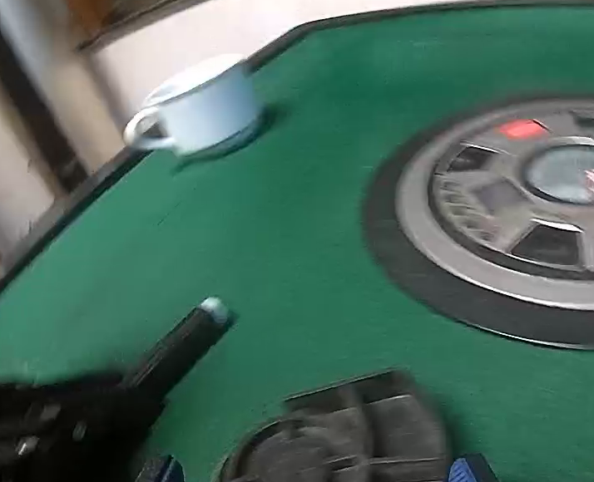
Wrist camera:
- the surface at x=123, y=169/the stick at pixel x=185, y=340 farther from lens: surface at x=123, y=169
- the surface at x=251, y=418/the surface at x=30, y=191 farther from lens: surface at x=30, y=191
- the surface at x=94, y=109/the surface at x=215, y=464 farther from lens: surface at x=94, y=109
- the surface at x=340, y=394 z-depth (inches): 5.7
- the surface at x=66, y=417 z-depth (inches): 6.4
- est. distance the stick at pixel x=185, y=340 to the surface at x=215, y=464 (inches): 2.5
